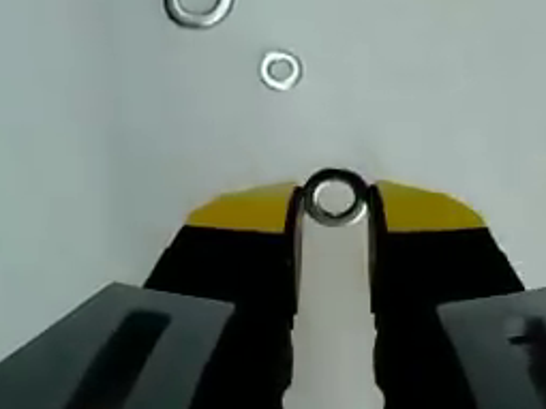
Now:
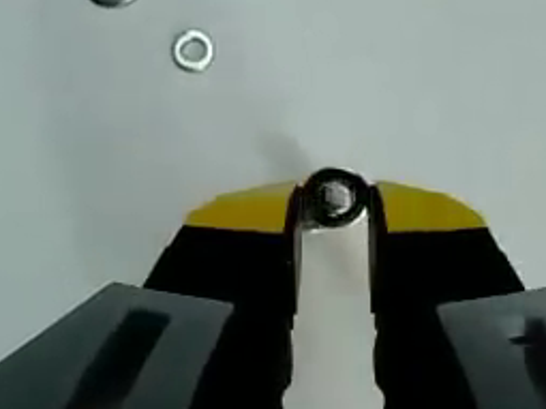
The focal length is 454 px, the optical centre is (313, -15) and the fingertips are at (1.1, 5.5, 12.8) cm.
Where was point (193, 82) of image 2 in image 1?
[282, 101]
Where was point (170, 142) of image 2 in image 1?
[259, 159]
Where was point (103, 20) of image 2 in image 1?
[188, 41]
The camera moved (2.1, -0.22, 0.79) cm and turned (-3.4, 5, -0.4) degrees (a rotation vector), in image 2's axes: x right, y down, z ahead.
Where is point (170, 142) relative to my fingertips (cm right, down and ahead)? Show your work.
Match in image 1: (259, 159)
Lens distortion: too large to triangulate
Estimated depth ≈ 18.0 cm
Right of the camera ≈ -6.2 cm
Down from the camera ≈ 6.8 cm
Offset = (right, down, depth) - fingertips = (-6.2, 6.8, 18.0) - (1.1, 5.5, 12.8) = (-7.3, 1.3, 5.2) cm
Between the fingers? no
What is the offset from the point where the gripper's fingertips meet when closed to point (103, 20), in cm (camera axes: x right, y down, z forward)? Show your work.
Match in image 1: (188, 41)
Lens distortion: too large to triangulate
Estimated depth ≈ 20.4 cm
Right of the camera ≈ -10.2 cm
Down from the camera ≈ 1.7 cm
Offset = (right, down, depth) - fingertips = (-10.2, 1.7, 20.4) - (1.1, 5.5, 12.8) = (-11.3, -3.8, 7.6) cm
Between the fingers? no
